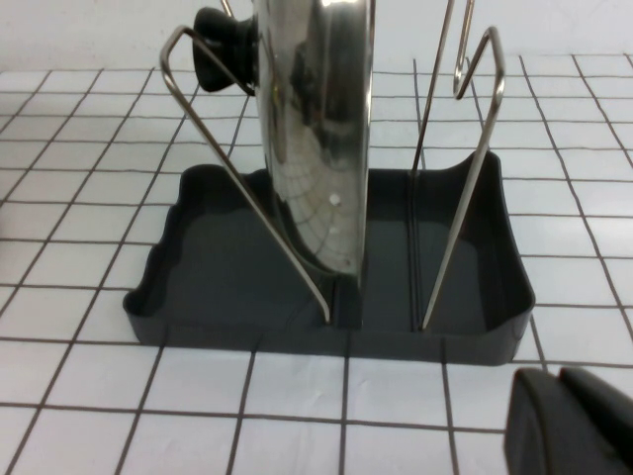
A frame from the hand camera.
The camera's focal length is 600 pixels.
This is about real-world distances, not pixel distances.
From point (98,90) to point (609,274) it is 17 inches.
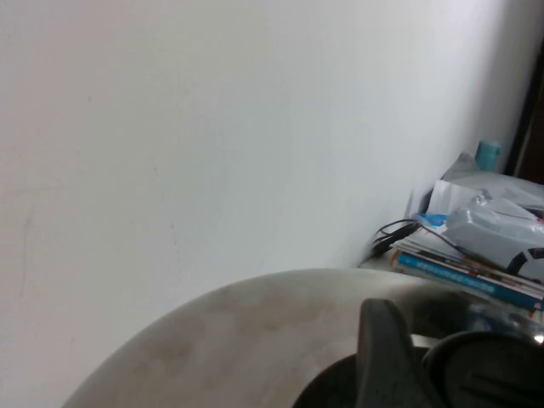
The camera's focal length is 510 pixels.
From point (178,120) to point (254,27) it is 5 inches.
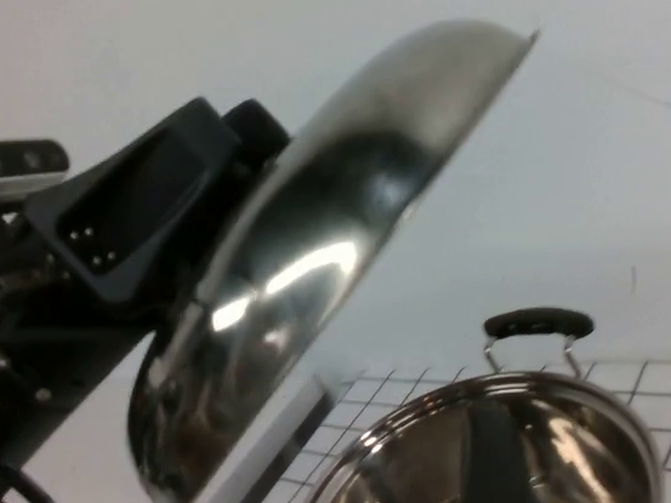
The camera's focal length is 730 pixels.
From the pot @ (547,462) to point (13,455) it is 13 inches.
